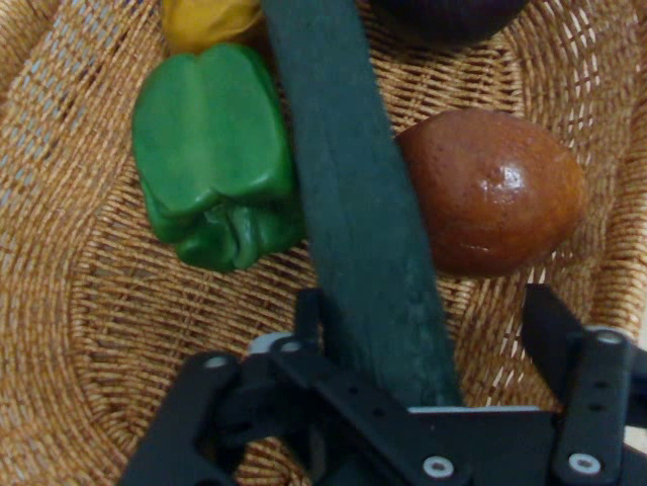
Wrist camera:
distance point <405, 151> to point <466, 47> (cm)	9.4
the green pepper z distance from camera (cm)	22.7
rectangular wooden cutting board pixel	Rectangular wooden cutting board not visible
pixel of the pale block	Not in this picture
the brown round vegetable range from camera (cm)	21.3
